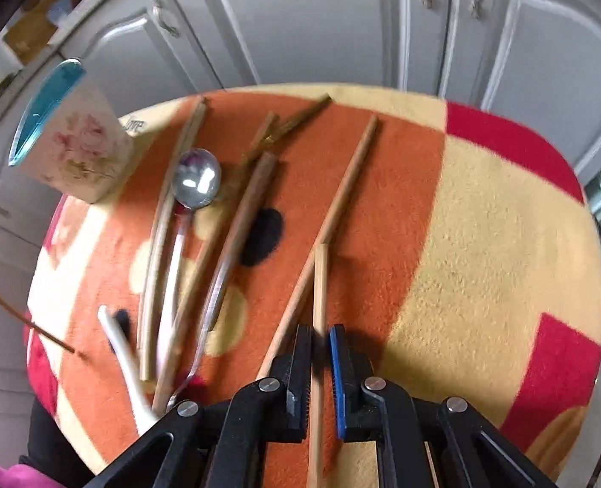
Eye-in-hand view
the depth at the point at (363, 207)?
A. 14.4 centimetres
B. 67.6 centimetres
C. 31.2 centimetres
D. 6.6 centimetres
A
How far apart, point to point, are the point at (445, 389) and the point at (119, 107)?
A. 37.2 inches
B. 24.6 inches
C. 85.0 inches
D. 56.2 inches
A
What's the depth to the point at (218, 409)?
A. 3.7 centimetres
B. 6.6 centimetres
B
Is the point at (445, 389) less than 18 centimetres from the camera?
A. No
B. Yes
B
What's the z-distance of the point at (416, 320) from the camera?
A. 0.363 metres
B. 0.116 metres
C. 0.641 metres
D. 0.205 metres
B
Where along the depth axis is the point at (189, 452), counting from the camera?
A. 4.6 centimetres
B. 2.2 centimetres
A
